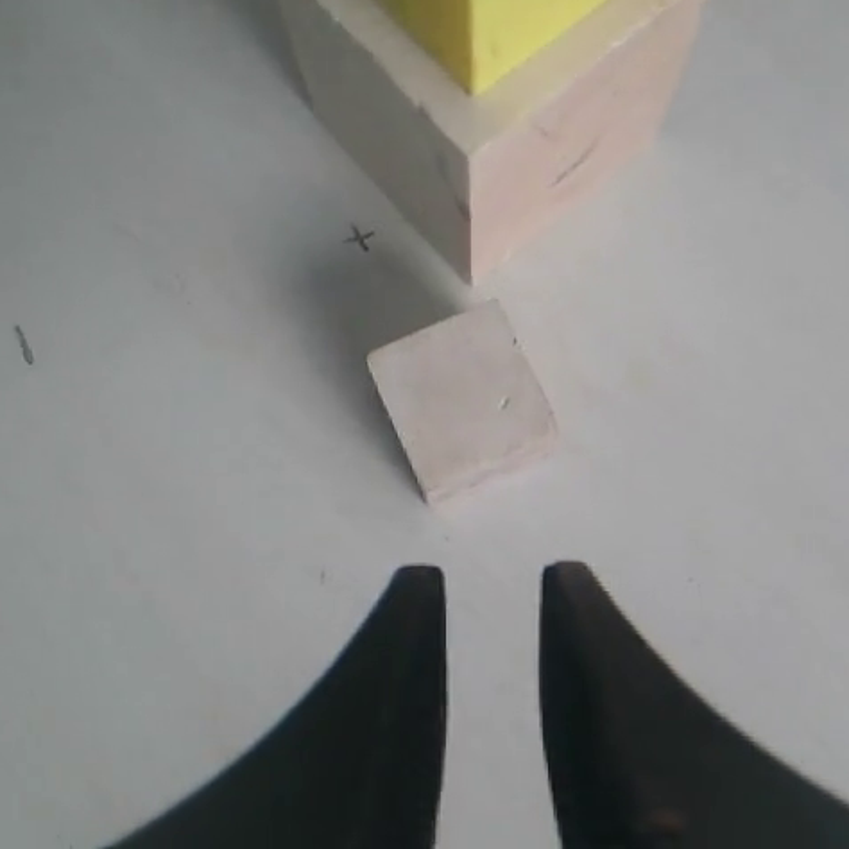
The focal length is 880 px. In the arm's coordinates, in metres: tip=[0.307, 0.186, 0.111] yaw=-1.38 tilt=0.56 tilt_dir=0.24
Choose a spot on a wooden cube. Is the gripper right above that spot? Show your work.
Wooden cube: at (479, 169)
Where the gripper would land: (494, 598)
Offset right in the image ≈ -0.004 m
Offset up in the image ≈ 0.101 m
Image right, in the arm's axes = (cos(yaw), sin(yaw)) = (cos(-1.38), sin(-1.38)) = (0.190, -0.982)
Image up, in the arm's axes = (-sin(yaw), cos(yaw)) = (0.982, 0.190)
Move = offset right * image right + offset up * image up = -0.004 * (0.190, -0.982) + 0.101 * (0.982, 0.190) = (0.098, 0.023) m
Target = tip + move = (0.307, 0.186) + (0.098, 0.023) = (0.405, 0.209) m
Distance to move = sqrt(0.098^2 + 0.023^2) = 0.101 m
Lined up (within 0.02 m)? 0.101 >= 0.02, so no
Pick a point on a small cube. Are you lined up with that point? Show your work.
Small cube: at (459, 391)
Where the gripper would land: (494, 598)
Offset right in the image ≈ -0.009 m
Offset up in the image ≈ 0.053 m
Image right, in the arm's axes = (cos(yaw), sin(yaw)) = (cos(-1.38), sin(-1.38)) = (0.190, -0.982)
Image up, in the arm's axes = (-sin(yaw), cos(yaw)) = (0.982, 0.190)
Move = offset right * image right + offset up * image up = -0.009 * (0.190, -0.982) + 0.053 * (0.982, 0.190) = (0.050, 0.019) m
Target = tip + move = (0.307, 0.186) + (0.050, 0.019) = (0.357, 0.205) m
Distance to move = sqrt(0.050^2 + 0.019^2) = 0.053 m
Lined up (within 0.02 m)? 0.053 >= 0.02, so no
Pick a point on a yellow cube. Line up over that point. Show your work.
Yellow cube: at (479, 33)
Where the gripper would land: (494, 598)
Offset right in the image ≈ -0.004 m
Offset up in the image ≈ 0.117 m
Image right, in the arm's axes = (cos(yaw), sin(yaw)) = (cos(-1.38), sin(-1.38)) = (0.190, -0.982)
Image up, in the arm's axes = (-sin(yaw), cos(yaw)) = (0.982, 0.190)
Move = offset right * image right + offset up * image up = -0.004 * (0.190, -0.982) + 0.117 * (0.982, 0.190) = (0.114, 0.026) m
Target = tip + move = (0.307, 0.186) + (0.114, 0.026) = (0.421, 0.212) m
Distance to move = sqrt(0.114^2 + 0.026^2) = 0.117 m
Lined up before the move (within 0.02 m)? 0.117 >= 0.02, so no
